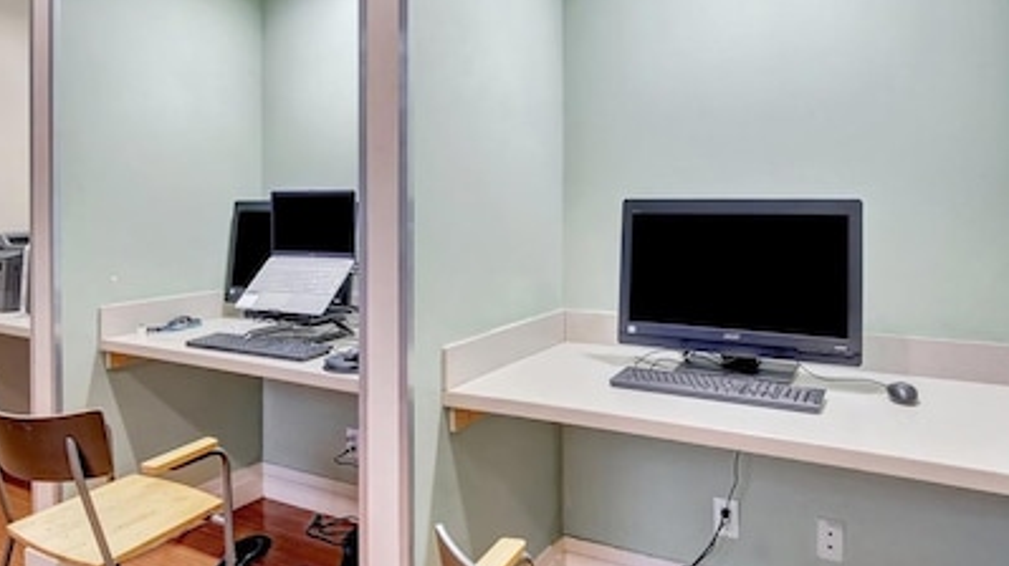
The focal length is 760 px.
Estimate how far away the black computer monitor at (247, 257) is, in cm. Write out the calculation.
Opposite edges: (246, 200), (236, 301)
Physical size ≈ 39.9 cm
Size in the image = sqrt((246 - 236)^2 + (301 - 200)^2) = 101 px
Depth = focal length * physical size / size in the image = 760 * 39.9 / 101 = 300.2 cm
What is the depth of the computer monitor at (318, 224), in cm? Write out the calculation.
Opposite edges: (271, 224), (356, 224)
Physical size ≈ 30.5 cm
Size in the image = 356 - 271 = 85 px
Depth = focal length * physical size / size in the image = 760 * 30.5 / 85 = 272.7 cm
